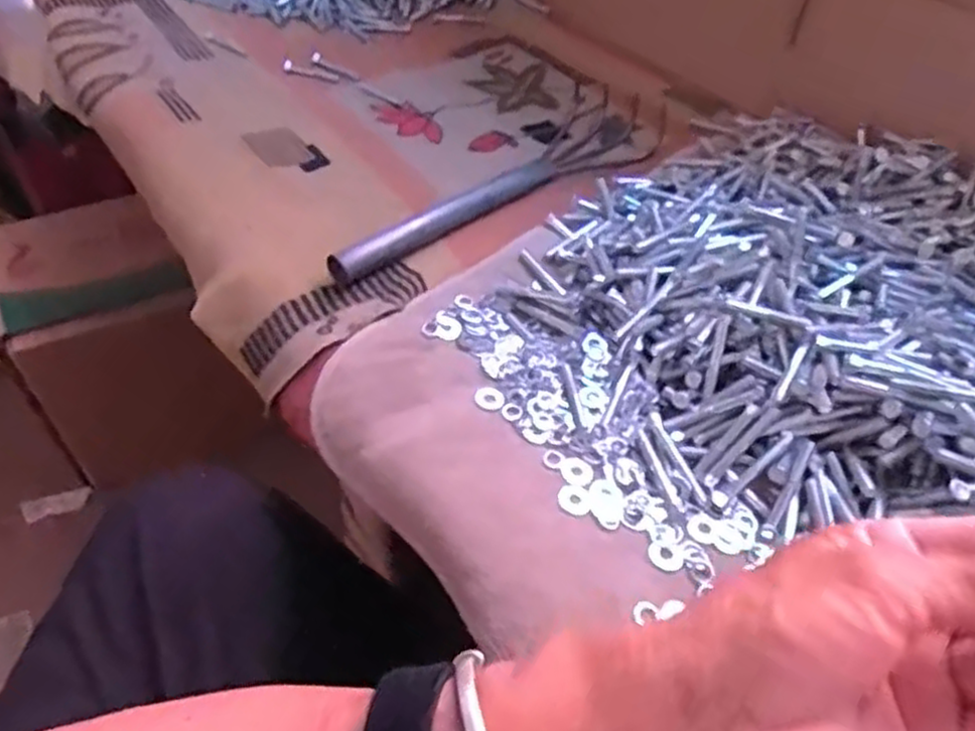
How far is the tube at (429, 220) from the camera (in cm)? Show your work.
Edges: (330, 275), (555, 167)
Real size ≈ 18.5 cm
Size in pixels = √((555 - 330)² + (275 - 167)²) = 250 px
Focal length ≈ 750 px
Distance from the camera = focal length · real size / size in pixels = 750 · 18.5 / 250 = 55.5 cm
